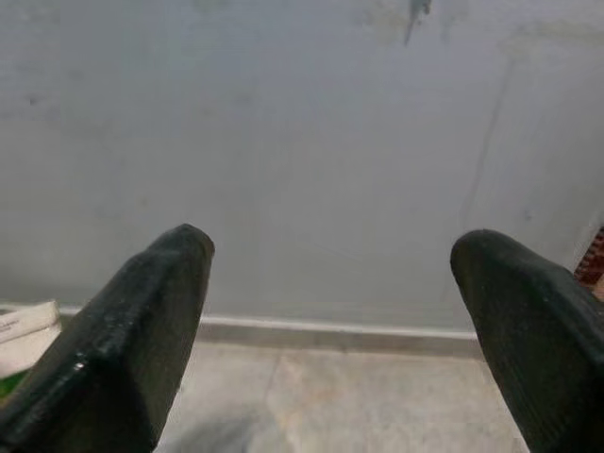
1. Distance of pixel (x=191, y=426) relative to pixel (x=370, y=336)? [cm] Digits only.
48.4
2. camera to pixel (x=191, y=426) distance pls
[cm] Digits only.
86.2
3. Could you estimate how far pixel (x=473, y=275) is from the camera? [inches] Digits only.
3.6
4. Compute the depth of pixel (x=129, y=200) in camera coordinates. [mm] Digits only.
842
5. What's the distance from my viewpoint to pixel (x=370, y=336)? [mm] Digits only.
1009
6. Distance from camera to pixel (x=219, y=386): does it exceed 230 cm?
No.
